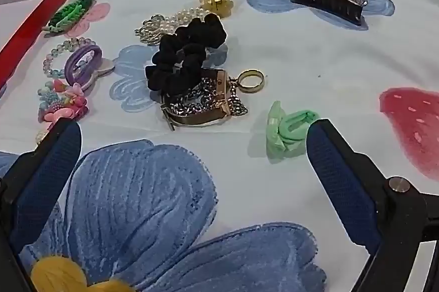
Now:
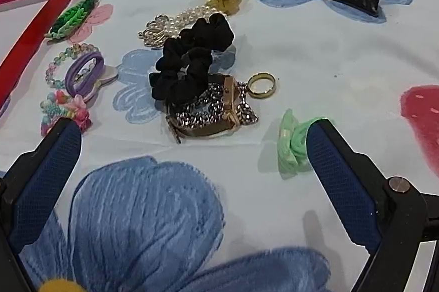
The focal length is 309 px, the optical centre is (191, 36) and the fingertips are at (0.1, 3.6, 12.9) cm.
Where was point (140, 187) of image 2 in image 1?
[137, 167]
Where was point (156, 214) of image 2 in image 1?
[153, 192]
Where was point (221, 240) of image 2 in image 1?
[214, 216]
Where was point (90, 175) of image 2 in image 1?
[89, 155]
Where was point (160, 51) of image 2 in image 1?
[156, 46]
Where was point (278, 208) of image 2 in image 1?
[267, 189]
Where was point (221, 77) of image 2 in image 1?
[213, 72]
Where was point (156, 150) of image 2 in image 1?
[152, 135]
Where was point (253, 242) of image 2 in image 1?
[244, 219]
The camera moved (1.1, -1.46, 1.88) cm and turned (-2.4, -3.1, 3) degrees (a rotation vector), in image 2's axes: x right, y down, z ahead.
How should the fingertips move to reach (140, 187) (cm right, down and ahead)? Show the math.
In image 1: (137, 167)
Lens distortion: too large to triangulate
Depth by eye ≈ 17.2 cm
Right of the camera ≈ -3.2 cm
Down from the camera ≈ 9.3 cm
Offset = (right, down, depth) − fingertips = (-3.2, 9.3, 17.2) − (0.1, 3.6, 12.9) = (-3.3, 5.7, 4.3) cm
Between the fingers? no
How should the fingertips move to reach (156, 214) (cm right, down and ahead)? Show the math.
In image 1: (153, 192)
Lens distortion: too large to triangulate
Depth by eye ≈ 15.7 cm
Right of the camera ≈ -2.0 cm
Down from the camera ≈ 10.4 cm
Offset = (right, down, depth) − fingertips = (-2.0, 10.4, 15.7) − (0.1, 3.6, 12.9) = (-2.1, 6.8, 2.8) cm
Between the fingers? no
